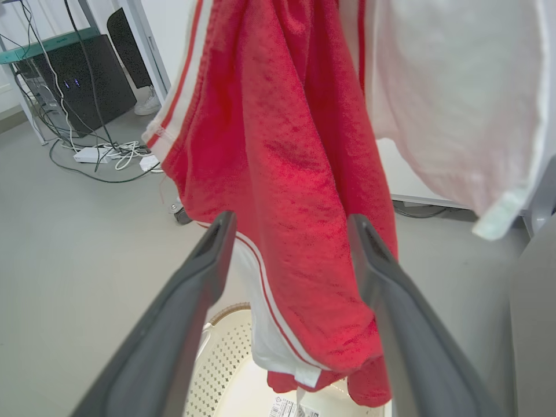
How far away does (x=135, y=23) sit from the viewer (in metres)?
0.718

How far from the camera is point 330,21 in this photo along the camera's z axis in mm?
107

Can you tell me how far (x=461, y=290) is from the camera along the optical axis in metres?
0.595

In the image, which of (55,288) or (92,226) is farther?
(92,226)

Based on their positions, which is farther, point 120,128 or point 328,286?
point 120,128

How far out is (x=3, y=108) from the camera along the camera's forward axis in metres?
2.060

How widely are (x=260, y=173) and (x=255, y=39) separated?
0.053 m

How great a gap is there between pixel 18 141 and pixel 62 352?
1.781 metres

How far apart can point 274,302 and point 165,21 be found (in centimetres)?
78.6

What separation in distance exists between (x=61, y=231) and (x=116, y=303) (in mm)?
459

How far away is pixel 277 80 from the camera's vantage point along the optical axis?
0.360 feet

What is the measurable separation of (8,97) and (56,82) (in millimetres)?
1121

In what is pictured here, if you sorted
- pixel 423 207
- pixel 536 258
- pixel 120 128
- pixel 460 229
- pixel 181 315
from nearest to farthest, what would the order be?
pixel 181 315, pixel 536 258, pixel 460 229, pixel 423 207, pixel 120 128

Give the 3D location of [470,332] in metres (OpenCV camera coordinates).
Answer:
(0.377, 0.244, 0.526)

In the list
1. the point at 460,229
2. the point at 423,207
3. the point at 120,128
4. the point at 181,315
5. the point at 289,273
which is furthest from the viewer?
the point at 120,128

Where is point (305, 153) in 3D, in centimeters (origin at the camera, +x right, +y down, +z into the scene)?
(1.2, -2.4, 12.3)

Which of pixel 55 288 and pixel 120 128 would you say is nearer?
pixel 55 288

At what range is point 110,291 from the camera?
75.8 centimetres

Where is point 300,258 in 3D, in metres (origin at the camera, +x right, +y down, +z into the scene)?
(0.012, 0.026, 0.145)

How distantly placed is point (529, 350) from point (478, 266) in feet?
1.090

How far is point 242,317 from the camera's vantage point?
489 millimetres

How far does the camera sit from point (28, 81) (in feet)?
4.711

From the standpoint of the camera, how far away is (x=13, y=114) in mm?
2003
